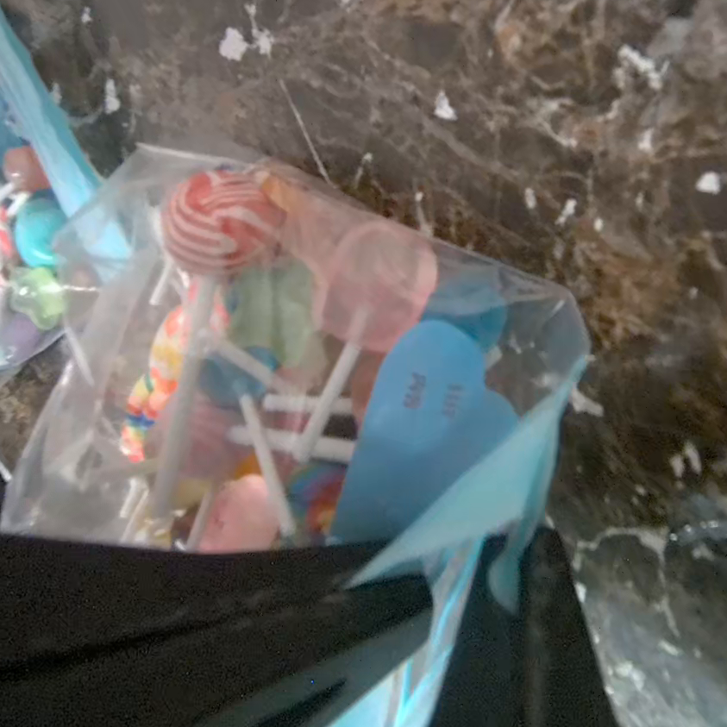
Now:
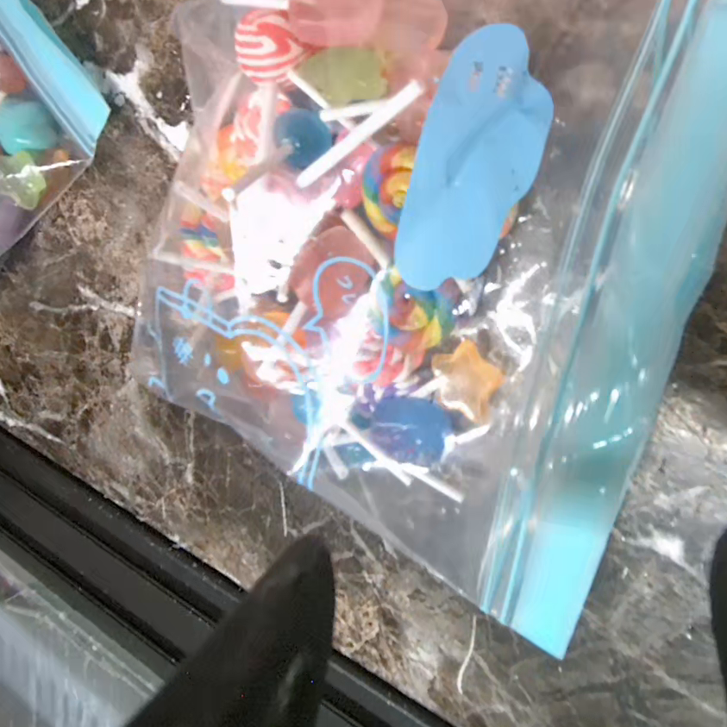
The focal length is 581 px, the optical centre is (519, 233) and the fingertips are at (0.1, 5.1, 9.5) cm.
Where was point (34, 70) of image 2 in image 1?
[55, 180]
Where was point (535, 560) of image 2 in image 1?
out of view
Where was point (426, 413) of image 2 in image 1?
out of view
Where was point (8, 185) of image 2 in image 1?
[24, 302]
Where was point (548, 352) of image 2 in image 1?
out of view
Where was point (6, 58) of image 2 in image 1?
[29, 154]
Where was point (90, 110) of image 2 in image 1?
[109, 246]
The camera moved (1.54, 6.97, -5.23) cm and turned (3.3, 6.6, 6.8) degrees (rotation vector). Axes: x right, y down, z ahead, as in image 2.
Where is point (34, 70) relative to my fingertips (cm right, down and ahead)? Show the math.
Same point in image 1: (55, 180)
Lens distortion: small
Without the rotation = (55, 180) rotated by (-3.3, -6.6, -6.8) degrees = (-67, 275)
Shift in y = 275 - 70 = 205 px
Pixels from centre = 275 - 233 = 42 px
Depth = (focal length * move down - pixels from centre * move ahead) / shift = (581 * 6.97 - 42 * (-5.23)) / 205 = (4049.57 - (-219.66)) / 205 = 4269.23 / 205 = 20.8 cm
Right of the camera: about -17.4 cm
Down from the camera: about -5.5 cm
Offset = (right, down, depth) - fingertips = (-17.4, -5.5, 20.8) - (0.1, 5.1, 9.5) = (-17.5, -10.6, 11.3) cm
Between the fingers? no
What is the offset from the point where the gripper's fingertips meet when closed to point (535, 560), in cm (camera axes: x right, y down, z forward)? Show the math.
Same point in image 1: out of view, so can't triangulate
Depth by eye: about 13.3 cm
Right of the camera: about 0.4 cm
Down from the camera: about 7.0 cm
Offset = (right, down, depth) - fingertips = (0.4, 7.0, 13.3) - (0.1, 5.1, 9.5) = (0.3, 1.9, 3.8) cm
Between the fingers? no
